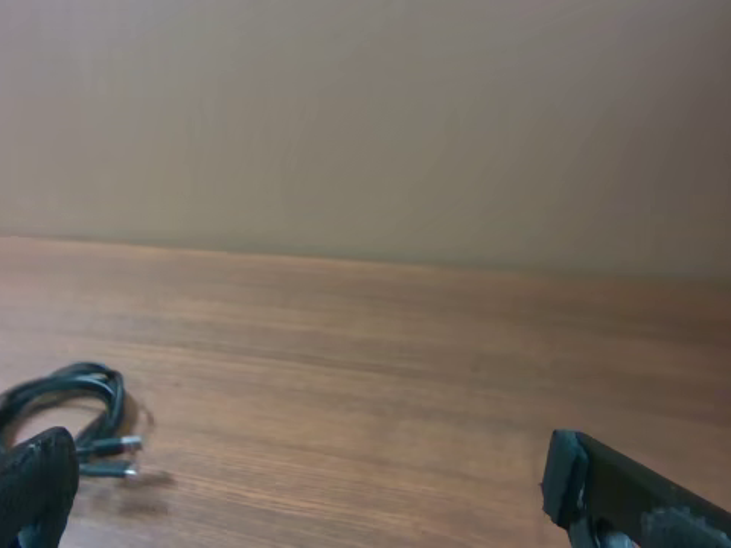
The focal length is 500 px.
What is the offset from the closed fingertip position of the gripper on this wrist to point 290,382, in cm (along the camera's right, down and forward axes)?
(-5.5, 5.7, 31.7)

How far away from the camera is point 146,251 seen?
2.152 feet

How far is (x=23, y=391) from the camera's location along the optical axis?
1.191ft

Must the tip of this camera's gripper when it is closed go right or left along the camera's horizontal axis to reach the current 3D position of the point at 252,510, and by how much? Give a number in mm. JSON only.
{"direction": "left", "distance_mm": 61}

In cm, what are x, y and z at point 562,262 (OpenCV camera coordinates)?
(24.0, -1.4, 63.0)

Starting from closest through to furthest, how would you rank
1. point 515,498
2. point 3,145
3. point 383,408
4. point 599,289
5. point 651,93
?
point 515,498, point 383,408, point 651,93, point 599,289, point 3,145

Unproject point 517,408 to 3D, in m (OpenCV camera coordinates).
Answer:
(0.116, 0.104, 0.395)

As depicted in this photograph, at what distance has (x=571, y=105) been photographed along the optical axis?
1.798 ft

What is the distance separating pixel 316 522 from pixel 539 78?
0.483 metres

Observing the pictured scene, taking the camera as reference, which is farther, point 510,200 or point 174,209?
point 174,209

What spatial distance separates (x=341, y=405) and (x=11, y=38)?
0.612 meters

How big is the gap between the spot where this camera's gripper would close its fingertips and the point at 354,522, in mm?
230

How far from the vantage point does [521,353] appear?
463 millimetres

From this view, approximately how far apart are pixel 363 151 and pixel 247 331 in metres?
0.260

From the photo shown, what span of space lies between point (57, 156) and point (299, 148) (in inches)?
13.64

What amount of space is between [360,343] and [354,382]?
0.062 metres

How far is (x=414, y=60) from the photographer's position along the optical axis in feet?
1.782

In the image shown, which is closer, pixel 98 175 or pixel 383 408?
pixel 383 408

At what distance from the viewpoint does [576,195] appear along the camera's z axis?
59.2 cm

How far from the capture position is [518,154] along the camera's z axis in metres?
0.577

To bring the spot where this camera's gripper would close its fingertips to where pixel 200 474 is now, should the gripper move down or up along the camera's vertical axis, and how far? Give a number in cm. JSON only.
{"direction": "down", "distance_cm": 9.9}

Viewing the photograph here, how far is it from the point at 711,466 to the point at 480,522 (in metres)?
0.172

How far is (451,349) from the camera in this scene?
467 mm

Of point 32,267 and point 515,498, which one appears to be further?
point 32,267

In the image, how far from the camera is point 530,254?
0.630 meters

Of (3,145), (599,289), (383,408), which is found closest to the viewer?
(383,408)

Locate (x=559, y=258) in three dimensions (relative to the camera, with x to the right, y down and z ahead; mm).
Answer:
(236, -20, 627)
